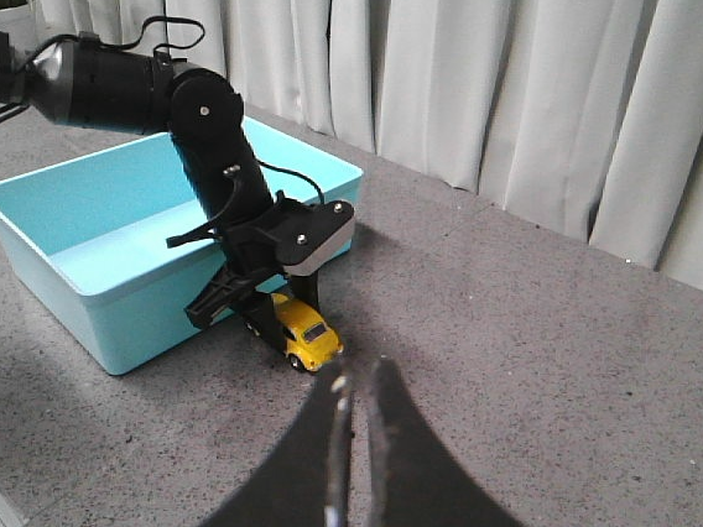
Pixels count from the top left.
How far is the spot at (537, 281) from me, looking through this camera?
=> Estimated at 67.3 centimeters.
I need to know which is nearer the camera, the spot at (328, 432) or the spot at (114, 363).
=> That would be the spot at (328, 432).
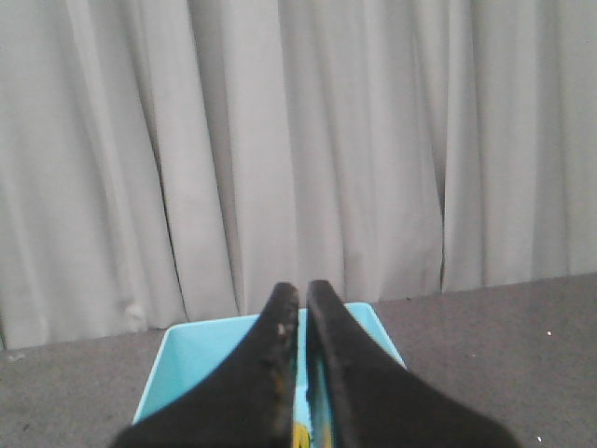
How far is the spot at (11, 28) from me, looking through this camera?
=> Estimated at 63.6 centimeters.
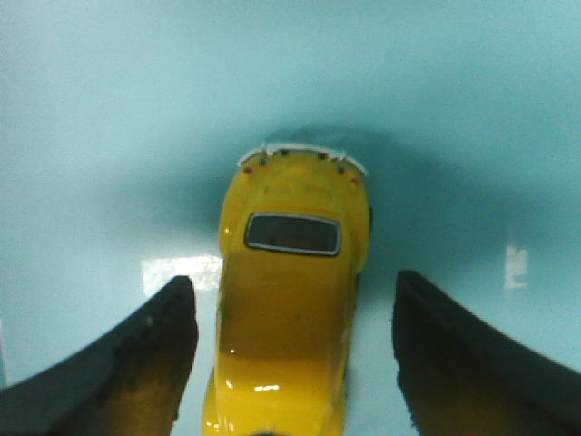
How far is the spot at (46, 264) from me, looking through this camera?
=> Estimated at 16.3 centimeters.
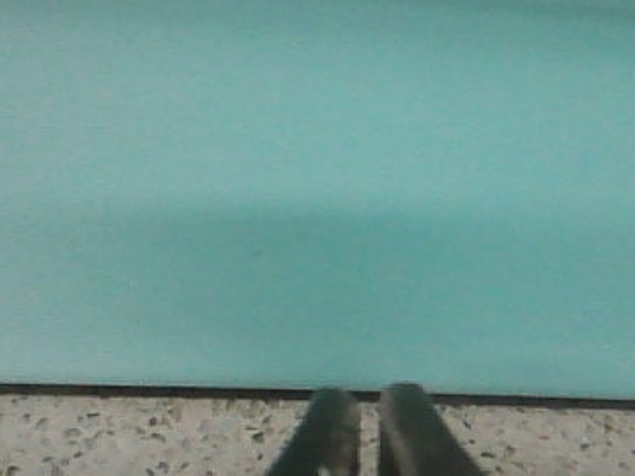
How far is the spot at (114, 397) from me, looking through this camera?
=> Estimated at 17.9 centimeters.
